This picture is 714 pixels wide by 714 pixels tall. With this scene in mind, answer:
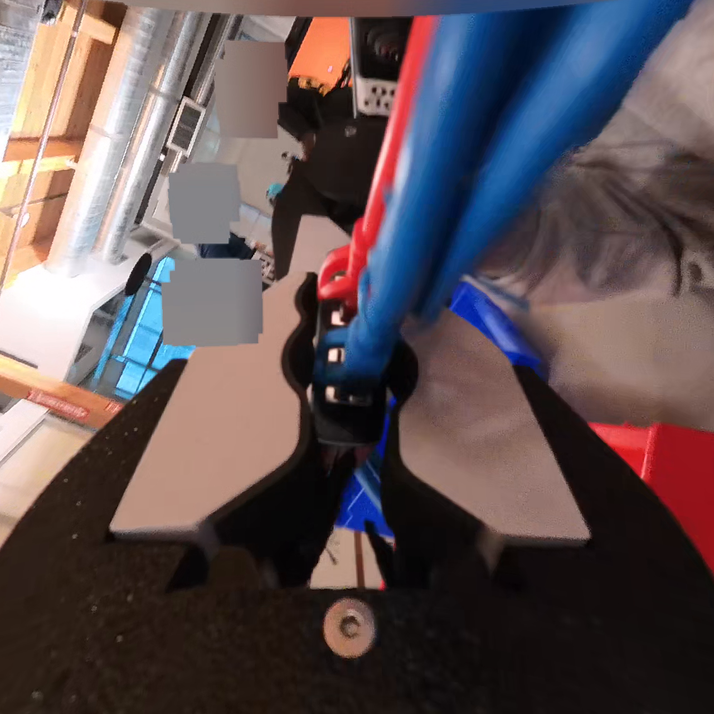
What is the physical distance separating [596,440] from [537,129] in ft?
0.183

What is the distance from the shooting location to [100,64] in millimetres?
4357

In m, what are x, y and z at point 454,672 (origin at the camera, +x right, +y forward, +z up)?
(0.010, 0.050, -0.032)

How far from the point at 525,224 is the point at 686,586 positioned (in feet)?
0.917

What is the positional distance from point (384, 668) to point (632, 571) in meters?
0.036

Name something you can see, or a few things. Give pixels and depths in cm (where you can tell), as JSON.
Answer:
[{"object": "crumpled grey cloth", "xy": [679, 221], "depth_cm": 30.6}, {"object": "red cable", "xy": [389, 180]}, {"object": "red bin", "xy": [679, 493], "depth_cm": 24.0}]

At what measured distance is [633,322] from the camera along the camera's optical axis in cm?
40.1

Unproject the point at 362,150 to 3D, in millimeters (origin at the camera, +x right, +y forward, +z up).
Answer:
(3, 210, 102)

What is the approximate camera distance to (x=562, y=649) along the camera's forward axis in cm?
5.2

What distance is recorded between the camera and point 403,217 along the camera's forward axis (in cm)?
5.9

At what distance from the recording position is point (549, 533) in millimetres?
66

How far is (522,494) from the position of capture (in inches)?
2.80

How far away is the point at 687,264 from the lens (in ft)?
1.049

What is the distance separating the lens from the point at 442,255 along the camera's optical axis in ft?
0.211
